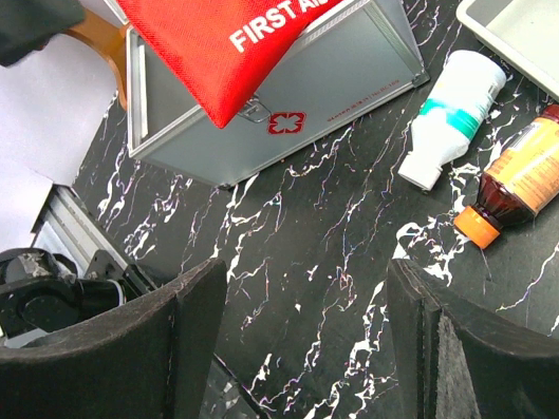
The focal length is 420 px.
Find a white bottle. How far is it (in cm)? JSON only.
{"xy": [465, 92], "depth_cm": 29.3}
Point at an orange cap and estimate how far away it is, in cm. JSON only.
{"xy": [469, 222], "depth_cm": 27.7}
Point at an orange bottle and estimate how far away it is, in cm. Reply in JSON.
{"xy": [554, 148], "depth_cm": 25.1}
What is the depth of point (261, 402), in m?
0.381
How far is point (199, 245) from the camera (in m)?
0.475
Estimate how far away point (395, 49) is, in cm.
31.0
